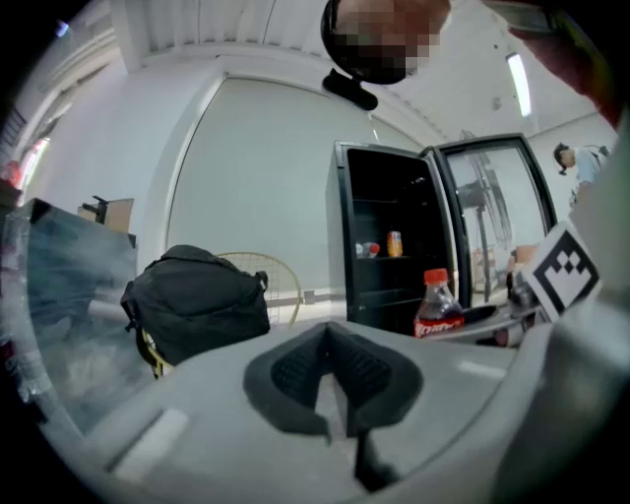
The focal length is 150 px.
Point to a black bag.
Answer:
[197, 300]

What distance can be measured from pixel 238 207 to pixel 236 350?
913 millimetres

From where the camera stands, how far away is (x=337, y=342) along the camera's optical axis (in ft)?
0.299

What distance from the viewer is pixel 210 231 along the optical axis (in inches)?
28.75

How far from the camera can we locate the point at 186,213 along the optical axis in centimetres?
67.1

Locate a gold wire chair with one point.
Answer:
(298, 288)

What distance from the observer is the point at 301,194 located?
97.8cm

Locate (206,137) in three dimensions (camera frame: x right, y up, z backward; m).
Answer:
(-0.765, 0.768, -0.724)

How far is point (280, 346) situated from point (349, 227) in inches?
13.16

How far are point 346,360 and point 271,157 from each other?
1146 mm

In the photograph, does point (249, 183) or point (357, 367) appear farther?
point (249, 183)

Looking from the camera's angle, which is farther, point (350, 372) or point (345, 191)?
point (345, 191)

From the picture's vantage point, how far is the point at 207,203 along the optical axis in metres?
0.728

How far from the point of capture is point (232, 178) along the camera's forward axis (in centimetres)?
80.0

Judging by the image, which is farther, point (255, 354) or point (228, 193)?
point (228, 193)

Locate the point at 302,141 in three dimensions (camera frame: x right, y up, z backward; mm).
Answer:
(-122, 865, -1029)

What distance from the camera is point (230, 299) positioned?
366 mm

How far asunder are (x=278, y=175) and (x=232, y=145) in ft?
1.291

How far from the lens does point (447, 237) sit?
0.386 metres
